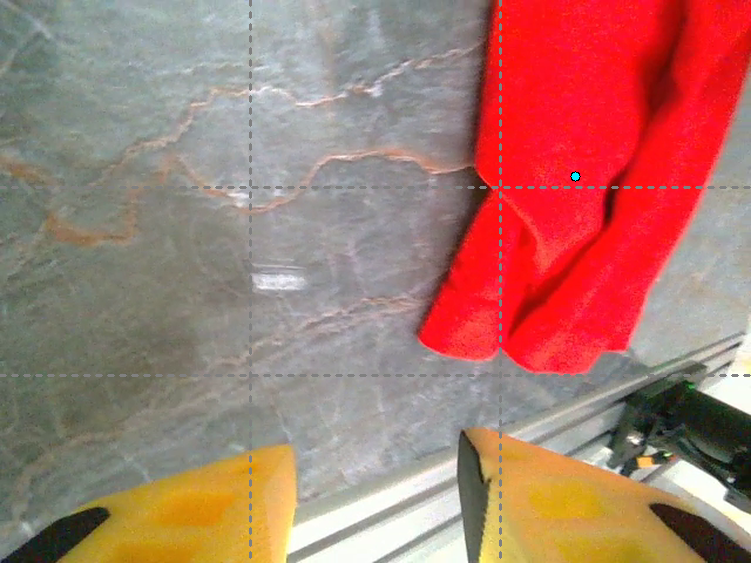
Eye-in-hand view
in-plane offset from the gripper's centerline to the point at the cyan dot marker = right 61 millimeters, then up 40 millimeters
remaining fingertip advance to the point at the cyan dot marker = 73 millimeters
